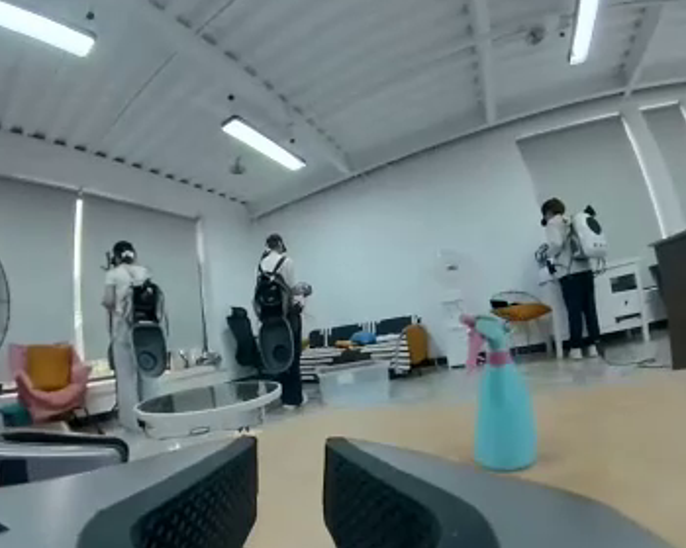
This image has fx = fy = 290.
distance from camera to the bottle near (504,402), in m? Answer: 0.313 m
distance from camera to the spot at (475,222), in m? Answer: 3.418 m
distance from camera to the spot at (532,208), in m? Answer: 3.171 m
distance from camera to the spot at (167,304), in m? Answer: 3.226 m
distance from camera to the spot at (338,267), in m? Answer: 4.068 m
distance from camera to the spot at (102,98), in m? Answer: 1.875 m
